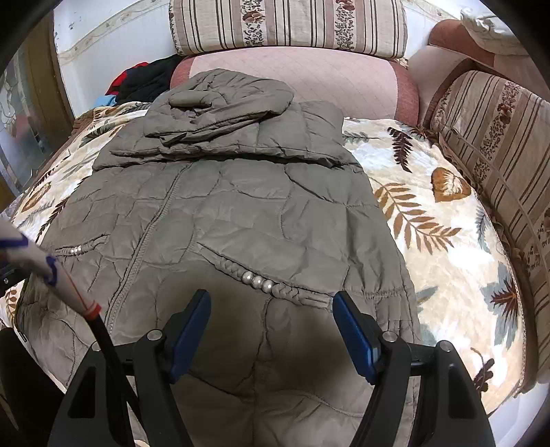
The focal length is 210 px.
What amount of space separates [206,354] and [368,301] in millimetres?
135

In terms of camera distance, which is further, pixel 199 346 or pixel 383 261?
pixel 383 261

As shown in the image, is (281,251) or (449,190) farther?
(449,190)

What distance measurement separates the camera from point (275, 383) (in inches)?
4.89

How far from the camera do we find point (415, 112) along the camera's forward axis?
0.466 metres

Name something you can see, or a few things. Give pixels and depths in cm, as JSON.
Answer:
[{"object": "hood", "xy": [230, 92], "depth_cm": 27.5}]

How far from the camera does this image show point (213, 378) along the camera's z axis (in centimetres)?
12.4

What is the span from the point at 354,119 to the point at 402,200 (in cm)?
36.0

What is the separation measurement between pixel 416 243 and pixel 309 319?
19.1cm

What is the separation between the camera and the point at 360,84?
1.460 feet

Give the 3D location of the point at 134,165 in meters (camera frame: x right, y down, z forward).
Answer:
(-0.243, -0.126, 0.300)

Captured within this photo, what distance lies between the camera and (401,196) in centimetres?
29.3

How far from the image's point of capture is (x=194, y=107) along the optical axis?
0.939 ft

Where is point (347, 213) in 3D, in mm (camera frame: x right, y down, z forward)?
(83, -27, 220)

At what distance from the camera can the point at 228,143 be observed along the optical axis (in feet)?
0.917

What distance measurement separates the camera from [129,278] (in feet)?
0.558

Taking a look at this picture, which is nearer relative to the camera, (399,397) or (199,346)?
(399,397)

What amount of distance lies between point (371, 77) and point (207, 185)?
1.872 feet
